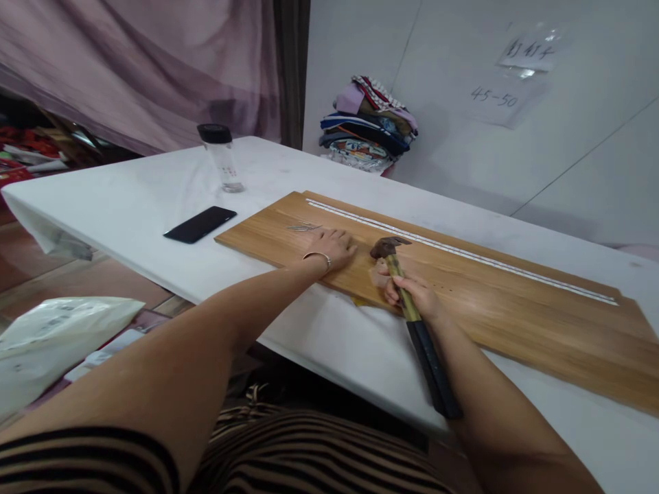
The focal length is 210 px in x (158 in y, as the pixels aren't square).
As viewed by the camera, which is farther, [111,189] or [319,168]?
[319,168]

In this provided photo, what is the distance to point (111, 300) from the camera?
1.811ft

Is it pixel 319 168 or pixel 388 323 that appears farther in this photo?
pixel 319 168

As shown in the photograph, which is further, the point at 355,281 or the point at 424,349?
the point at 355,281

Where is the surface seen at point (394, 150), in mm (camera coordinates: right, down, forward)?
(322, -631, 1028)

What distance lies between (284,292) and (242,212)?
369 millimetres

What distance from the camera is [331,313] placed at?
38.3 cm

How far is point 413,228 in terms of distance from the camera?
0.560m

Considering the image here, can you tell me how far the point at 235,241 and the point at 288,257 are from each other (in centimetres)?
12.2

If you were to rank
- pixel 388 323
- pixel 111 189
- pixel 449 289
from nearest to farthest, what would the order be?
pixel 388 323 → pixel 449 289 → pixel 111 189

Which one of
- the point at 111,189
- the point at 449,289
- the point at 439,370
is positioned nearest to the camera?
the point at 439,370

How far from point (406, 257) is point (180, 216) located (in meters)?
0.553

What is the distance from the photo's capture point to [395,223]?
571 millimetres

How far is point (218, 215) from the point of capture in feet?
1.834

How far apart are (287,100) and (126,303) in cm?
194.1

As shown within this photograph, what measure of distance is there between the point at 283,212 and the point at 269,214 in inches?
1.50

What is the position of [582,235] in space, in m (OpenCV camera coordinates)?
(1.379, -0.084, 1.062)

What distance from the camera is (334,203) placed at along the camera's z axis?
608 millimetres

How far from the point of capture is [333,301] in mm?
399

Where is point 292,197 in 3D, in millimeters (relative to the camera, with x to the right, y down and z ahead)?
(-104, -191, 622)

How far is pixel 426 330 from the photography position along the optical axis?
308 mm

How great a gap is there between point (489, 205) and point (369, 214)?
965 mm

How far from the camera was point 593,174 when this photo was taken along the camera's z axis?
90.8cm
